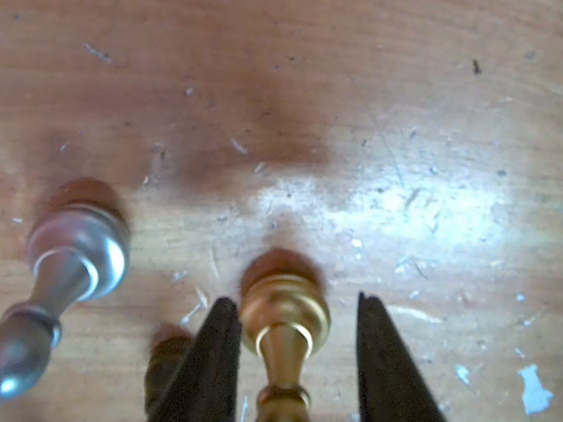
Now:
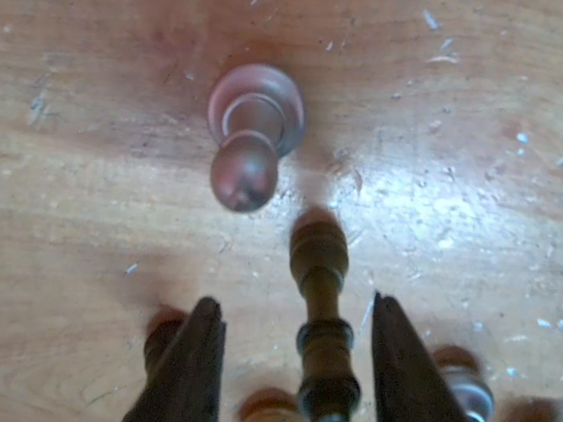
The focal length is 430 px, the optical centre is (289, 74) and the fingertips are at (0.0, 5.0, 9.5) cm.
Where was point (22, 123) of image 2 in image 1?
out of view
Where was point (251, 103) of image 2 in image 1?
[57, 256]
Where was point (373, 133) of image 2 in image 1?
[208, 253]
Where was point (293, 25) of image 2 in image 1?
[105, 164]
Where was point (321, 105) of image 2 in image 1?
[151, 232]
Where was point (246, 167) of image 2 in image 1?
[7, 352]
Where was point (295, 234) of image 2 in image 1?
[152, 351]
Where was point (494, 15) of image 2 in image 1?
[300, 135]
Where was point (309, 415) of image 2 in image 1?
out of view
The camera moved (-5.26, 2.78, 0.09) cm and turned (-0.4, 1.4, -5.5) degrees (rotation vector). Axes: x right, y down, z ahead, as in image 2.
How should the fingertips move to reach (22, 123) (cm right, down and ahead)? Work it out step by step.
Same point in image 1: out of view, so can't triangulate
Estimated depth ≈ 11.6 cm
Right of the camera = (x - centre x) × depth / focal length = (22 - 289) × 11.6 / 430 = -7.2 cm
Down from the camera = (y - centre y) × depth / focal length = (123 - 74) × 11.6 / 430 = 1.3 cm
From the fingertips = (right, down, depth) - fingertips = (-7.2, 1.3, 11.6) - (0.0, 5.0, 9.5) = (-7.2, -3.7, 2.1) cm
Would closing now pinch that exact spot? no
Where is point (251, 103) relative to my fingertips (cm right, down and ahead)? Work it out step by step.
Same point in image 1: (57, 256)
Lens distortion: small
Corrected for the turn = (57, 256) rotated by (0.4, -1.4, 5.5) degrees = (27, 231)
Shift in x = 27 - 251 = -224 px
Pixels from centre = 27 - 289 = -262 px
Depth = (focal length × move right - pixels from centre × move ahead) / shift = (430 × (-5.26) - (-262) × 0.09) / (-224) = (-2261.8 - (-23.58)) / (-224) = -2238.22 / (-224) = 10.0 cm
Right of the camera = (x - centre x) × depth / focal length = (251 - 289) × 10.0 / 430 = -0.9 cm
Down from the camera = (y - centre y) × depth / focal length = (103 - 74) × 10.0 / 430 = 0.7 cm
From the fingertips = (right, down, depth) - fingertips = (-0.9, 0.7, 10.0) - (0.0, 5.0, 9.5) = (-0.9, -4.3, 0.5) cm
Would closing now pinch that exact spot? no
